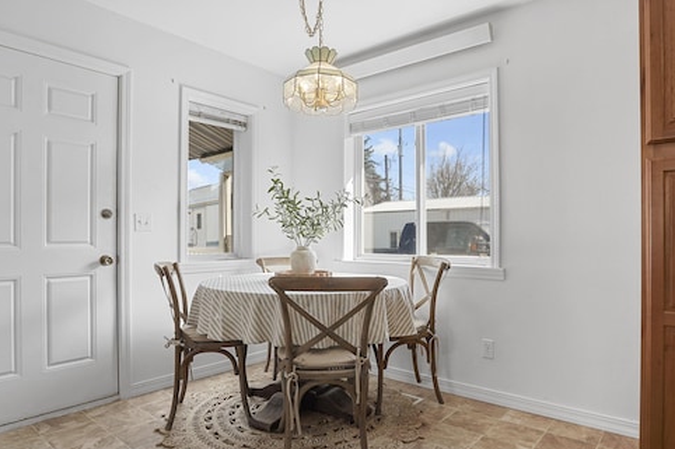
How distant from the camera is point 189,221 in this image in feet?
11.4

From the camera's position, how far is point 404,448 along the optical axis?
6.85ft

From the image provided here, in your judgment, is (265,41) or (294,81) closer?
(294,81)

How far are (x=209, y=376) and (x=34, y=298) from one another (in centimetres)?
132

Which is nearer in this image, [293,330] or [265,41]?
[293,330]

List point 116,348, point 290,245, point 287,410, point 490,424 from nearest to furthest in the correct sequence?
point 287,410 < point 490,424 < point 116,348 < point 290,245

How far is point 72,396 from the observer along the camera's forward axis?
2.66m

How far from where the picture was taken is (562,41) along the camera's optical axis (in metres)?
2.59

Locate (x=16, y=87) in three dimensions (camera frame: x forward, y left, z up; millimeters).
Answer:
(2545, 1807, 765)

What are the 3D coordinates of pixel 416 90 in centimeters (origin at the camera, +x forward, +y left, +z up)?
(322, -59, 98)

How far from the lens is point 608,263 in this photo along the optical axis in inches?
92.7

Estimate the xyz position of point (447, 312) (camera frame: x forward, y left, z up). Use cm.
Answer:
(295, -78, -62)

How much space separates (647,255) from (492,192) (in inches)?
47.7

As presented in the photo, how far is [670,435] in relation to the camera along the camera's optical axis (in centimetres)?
160

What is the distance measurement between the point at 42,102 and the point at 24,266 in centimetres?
96

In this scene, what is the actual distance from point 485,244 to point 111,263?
2.54m

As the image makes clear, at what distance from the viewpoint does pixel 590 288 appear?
2409mm

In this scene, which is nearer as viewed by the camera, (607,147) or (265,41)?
(607,147)

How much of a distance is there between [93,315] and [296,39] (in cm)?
241

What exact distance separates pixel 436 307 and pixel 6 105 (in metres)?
2.88

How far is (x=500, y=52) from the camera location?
283cm

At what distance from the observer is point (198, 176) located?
3616 millimetres

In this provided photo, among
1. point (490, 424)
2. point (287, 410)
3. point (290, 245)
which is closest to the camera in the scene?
point (287, 410)
